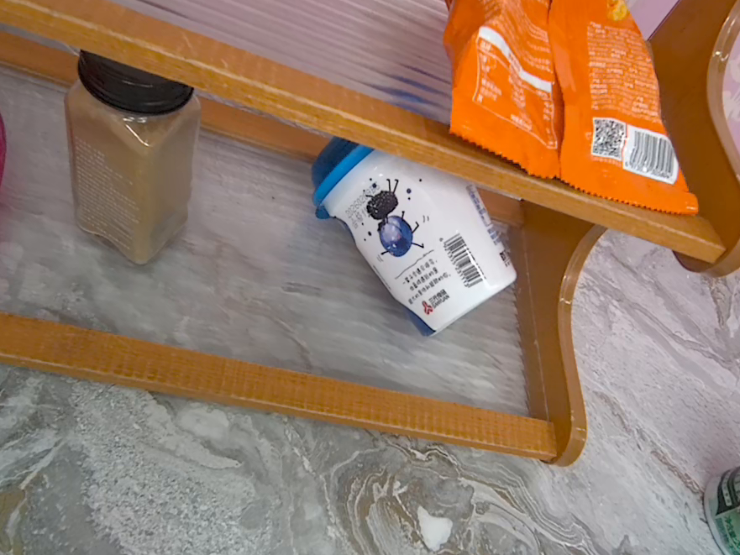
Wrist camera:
Query: At what distance from the camera does pixel (604,312) appear? Give it in cm. Return JSON.
Result: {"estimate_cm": 44}
Query: Which one is deeper in the image, pixel (317,329) or pixel (101,536)? Return JSON.
Result: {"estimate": "pixel (317,329)"}
Query: Let me know the depth of pixel (283,422). Give it in cm. Return JSON.
Result: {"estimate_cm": 29}
Query: What's the z-distance of pixel (586,316) from the camera? Give it in cm. Return JSON.
Result: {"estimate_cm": 43}
Query: What's the camera depth reading for pixel (411,70)? Give it in cm. Return JSON.
Result: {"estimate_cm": 24}
Query: In three-dimensional space, how far apart are pixel (411,70) and pixel (586,316)? Give it in cm. Return JSON.
Result: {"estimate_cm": 26}
